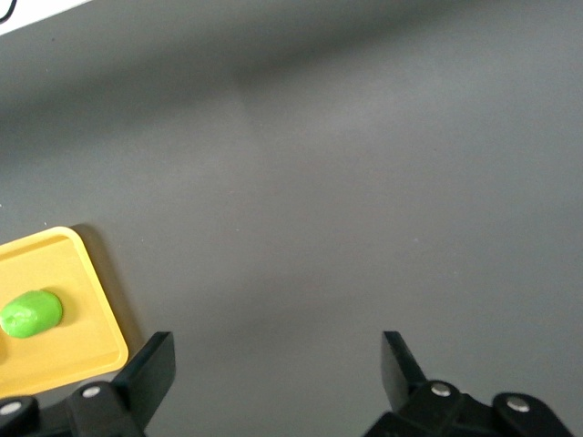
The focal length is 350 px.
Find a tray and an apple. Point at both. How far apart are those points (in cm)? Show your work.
Tray: at (96, 314), depth ≈ 62.7 cm
Apple: at (31, 314), depth ≈ 56.8 cm
Difference in the image plane ≈ 7.5 cm
Depth difference = 62.7 - 56.8 = 5.9 cm
Total distance = √(difference in the image plane² + depth difference²) = √(7.5² + 5.9²) = 9.5 cm
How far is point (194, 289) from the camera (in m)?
0.61
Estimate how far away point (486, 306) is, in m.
0.59
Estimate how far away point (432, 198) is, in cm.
56.6
